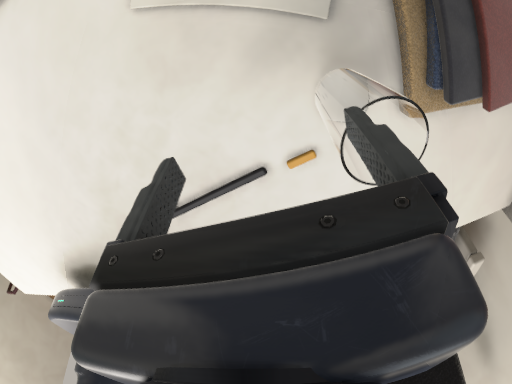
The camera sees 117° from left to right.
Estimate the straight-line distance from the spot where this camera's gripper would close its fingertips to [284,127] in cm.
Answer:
11.4

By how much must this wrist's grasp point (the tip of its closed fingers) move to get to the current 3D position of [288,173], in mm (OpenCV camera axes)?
(37, 7, 141)

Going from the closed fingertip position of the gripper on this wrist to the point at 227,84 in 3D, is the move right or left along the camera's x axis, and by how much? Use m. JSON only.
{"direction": "left", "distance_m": 0.029}

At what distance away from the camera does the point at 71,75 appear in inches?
8.00

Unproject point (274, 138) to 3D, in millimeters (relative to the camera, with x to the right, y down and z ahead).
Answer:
(20, -58, 265)

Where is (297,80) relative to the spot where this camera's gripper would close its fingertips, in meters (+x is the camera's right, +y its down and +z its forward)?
(0.039, -0.079, 0.071)

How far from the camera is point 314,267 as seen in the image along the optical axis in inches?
2.09

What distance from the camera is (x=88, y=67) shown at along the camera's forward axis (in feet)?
0.660

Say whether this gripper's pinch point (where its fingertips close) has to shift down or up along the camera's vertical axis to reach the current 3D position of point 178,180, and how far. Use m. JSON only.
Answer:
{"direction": "down", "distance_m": 0.022}

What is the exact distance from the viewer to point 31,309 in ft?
6.706

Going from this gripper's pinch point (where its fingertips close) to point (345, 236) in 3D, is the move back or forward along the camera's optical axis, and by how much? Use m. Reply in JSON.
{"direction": "back", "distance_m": 0.097}

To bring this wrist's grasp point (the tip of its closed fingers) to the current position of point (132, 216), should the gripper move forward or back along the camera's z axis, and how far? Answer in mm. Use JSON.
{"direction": "back", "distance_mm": 37}

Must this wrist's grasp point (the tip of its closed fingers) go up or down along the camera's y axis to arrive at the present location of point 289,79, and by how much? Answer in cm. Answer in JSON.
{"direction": "up", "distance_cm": 7.9}

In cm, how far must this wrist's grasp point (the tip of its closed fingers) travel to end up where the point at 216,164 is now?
14.0

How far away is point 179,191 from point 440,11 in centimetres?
25.1

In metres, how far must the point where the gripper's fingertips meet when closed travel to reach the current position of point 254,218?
0.091

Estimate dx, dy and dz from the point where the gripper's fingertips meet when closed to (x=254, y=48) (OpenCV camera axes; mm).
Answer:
(-3, -103, 51)

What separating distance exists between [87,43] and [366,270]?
294 mm

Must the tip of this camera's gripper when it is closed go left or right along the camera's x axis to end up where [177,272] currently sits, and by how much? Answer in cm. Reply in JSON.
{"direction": "left", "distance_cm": 2.3}
